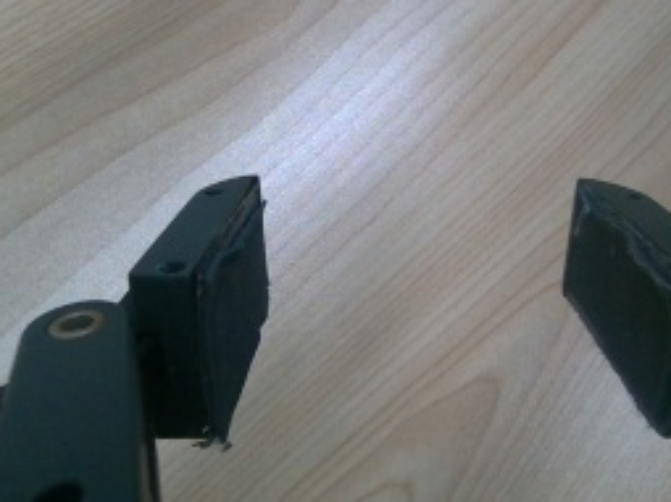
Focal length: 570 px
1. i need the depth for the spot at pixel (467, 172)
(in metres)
0.176 meters.
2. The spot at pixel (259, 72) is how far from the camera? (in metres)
0.176 meters.
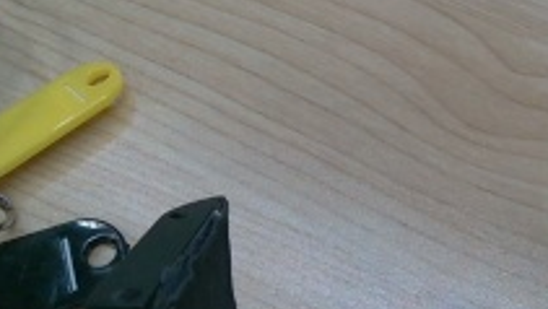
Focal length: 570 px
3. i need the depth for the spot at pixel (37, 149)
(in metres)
0.150 meters.
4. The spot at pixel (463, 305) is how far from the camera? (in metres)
0.121 meters.
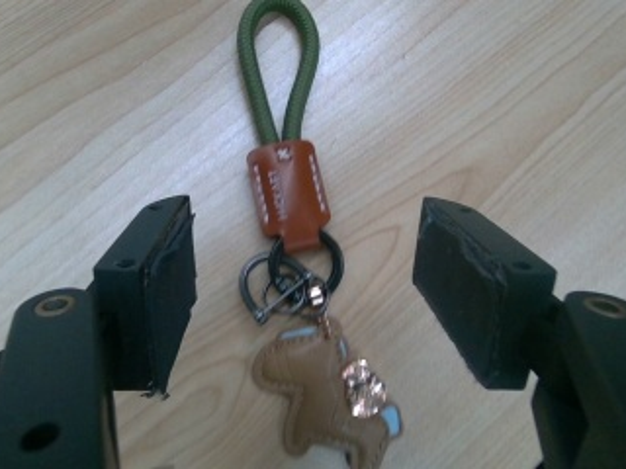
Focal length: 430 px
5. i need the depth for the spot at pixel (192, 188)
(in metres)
0.158 meters.
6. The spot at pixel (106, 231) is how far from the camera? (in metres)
0.150 meters.
